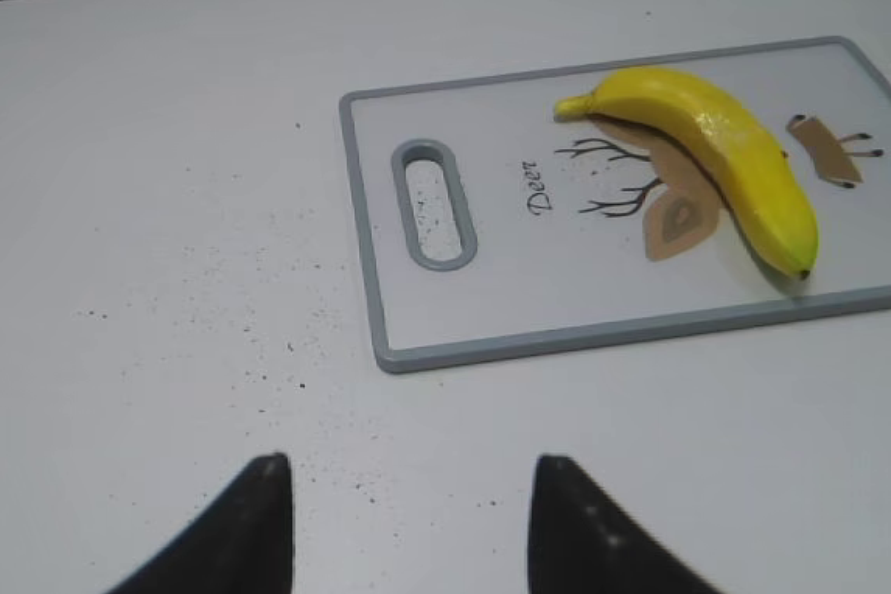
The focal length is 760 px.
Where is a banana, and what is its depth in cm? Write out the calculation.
Location: (667, 100)
Endpoints: (603, 80), (817, 225)
Size in pixels = sqrt((817 - 603)^2 + (225 - 80)^2) = 258 px
Real size ≈ 15.3 cm
Distance = focal length * real size / size in pixels = 760 * 15.3 / 258 = 45.1 cm
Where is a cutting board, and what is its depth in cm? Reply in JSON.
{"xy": [523, 235], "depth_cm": 42.9}
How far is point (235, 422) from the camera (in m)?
0.37
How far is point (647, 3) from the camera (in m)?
0.57
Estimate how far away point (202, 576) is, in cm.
8.3
